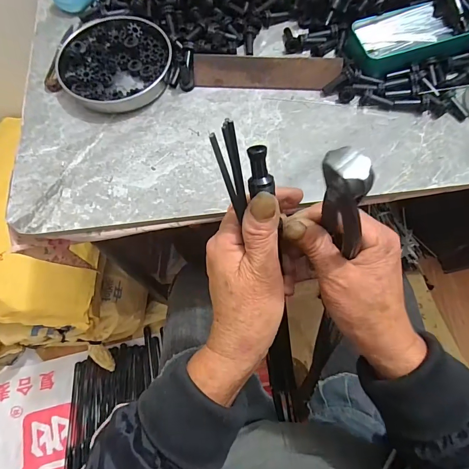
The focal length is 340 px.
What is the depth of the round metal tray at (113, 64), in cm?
42.1
